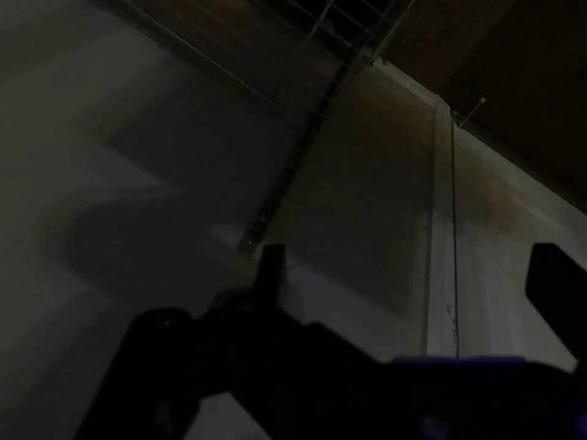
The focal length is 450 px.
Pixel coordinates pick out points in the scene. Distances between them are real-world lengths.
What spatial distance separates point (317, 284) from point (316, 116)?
14.07 inches

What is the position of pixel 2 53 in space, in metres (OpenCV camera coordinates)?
(-0.352, -0.203, 0.574)

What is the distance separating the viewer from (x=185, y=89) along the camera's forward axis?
71.5cm

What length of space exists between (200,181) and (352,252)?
9.10 inches

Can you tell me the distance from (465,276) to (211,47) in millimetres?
614

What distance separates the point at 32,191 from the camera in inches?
18.40

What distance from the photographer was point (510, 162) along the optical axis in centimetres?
128.6

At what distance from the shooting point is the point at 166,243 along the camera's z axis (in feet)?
1.642

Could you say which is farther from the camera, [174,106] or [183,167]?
[174,106]

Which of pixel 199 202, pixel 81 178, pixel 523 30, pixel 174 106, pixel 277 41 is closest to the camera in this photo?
pixel 81 178

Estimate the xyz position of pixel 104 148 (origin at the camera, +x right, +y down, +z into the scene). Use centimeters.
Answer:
(-22.4, -8.5, 55.1)

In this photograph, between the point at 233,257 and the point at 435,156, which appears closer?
the point at 233,257

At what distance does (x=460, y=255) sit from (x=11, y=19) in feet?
2.520

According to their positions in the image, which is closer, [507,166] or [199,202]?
[199,202]

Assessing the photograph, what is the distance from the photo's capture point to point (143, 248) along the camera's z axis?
48.3 centimetres

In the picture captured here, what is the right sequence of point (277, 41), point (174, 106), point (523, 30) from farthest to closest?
1. point (523, 30)
2. point (277, 41)
3. point (174, 106)

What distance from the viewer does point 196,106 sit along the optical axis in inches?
27.57

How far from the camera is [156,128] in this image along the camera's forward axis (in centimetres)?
62.0

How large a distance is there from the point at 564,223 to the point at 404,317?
32.84 inches

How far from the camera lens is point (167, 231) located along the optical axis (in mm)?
512

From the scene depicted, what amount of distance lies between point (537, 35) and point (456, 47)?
20.7 centimetres

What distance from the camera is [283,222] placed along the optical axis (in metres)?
0.609

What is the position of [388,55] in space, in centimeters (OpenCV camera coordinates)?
(27.3, -47.3, 127.1)
